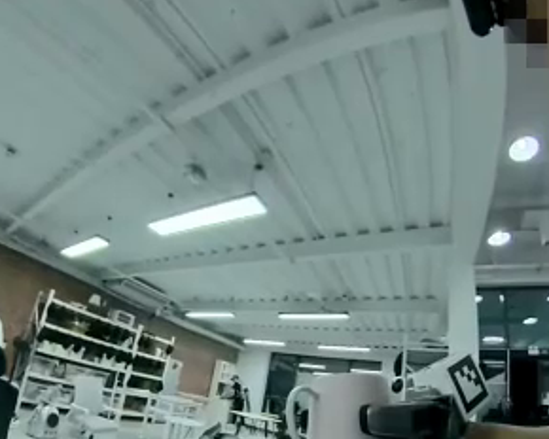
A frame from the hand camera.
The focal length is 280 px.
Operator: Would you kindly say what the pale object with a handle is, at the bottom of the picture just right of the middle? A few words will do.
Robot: A mug
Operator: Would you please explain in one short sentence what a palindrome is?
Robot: A palindrome is a word or phrase that reads the same forwards and backwards.
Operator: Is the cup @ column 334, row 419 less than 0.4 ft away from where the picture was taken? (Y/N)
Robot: N
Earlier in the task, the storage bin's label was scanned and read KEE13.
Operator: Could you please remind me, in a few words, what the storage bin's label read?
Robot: KEE13
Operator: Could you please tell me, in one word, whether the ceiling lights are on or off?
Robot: On
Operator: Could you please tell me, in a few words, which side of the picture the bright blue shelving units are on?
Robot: On the left, but they're white
